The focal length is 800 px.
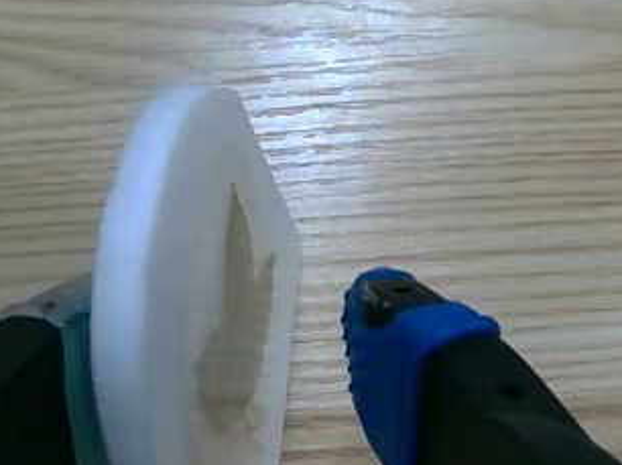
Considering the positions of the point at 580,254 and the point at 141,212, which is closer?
the point at 141,212

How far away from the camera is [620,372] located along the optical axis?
0.178 metres

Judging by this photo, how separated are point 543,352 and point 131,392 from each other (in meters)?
0.110

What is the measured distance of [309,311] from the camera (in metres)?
0.182

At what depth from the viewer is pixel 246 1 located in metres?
0.203

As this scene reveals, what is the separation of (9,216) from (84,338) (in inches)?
3.72

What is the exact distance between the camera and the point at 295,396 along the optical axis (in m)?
0.177

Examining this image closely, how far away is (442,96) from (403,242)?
38 mm

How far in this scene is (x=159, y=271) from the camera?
103mm

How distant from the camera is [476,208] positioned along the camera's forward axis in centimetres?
18.9

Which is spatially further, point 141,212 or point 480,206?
point 480,206

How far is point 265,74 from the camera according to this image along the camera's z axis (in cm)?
19.7

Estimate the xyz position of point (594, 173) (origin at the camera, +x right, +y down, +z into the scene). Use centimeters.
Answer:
(6.8, -1.4, 19.1)

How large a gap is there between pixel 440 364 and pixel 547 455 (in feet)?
0.076

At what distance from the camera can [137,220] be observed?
101 millimetres

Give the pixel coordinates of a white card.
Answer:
(188, 260)

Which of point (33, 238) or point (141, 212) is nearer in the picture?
point (141, 212)

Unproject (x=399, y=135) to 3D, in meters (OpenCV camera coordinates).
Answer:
(0.021, -0.023, 0.193)
